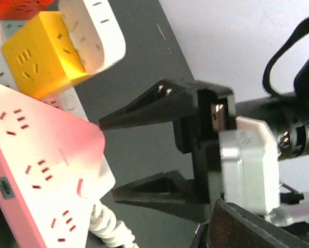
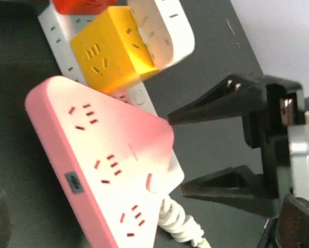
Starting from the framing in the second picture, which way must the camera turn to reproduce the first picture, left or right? right
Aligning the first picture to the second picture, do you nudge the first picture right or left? right
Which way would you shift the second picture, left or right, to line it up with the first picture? left
